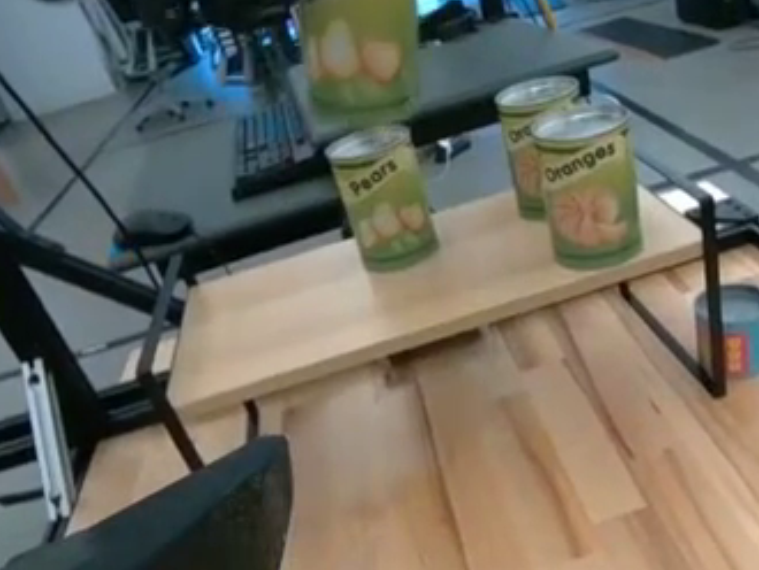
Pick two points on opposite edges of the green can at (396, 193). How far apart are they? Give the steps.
Real span ~ 6.3 cm
Edge pixels: (347, 210), (424, 185)
Apparent span = sqrt((424 - 347)**2 + (210 - 185)**2) = 81 px
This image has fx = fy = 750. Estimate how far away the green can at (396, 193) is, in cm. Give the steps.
Distance from the camera = focal length * real span / apparent span = 750 * 6.3 / 81 = 58.3 cm
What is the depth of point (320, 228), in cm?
104.3
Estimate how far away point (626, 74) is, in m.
4.45
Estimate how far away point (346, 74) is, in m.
0.48
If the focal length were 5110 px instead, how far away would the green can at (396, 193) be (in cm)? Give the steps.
Distance from the camera = focal length * real span / apparent span = 5110 * 6.3 / 81 = 397.4 cm
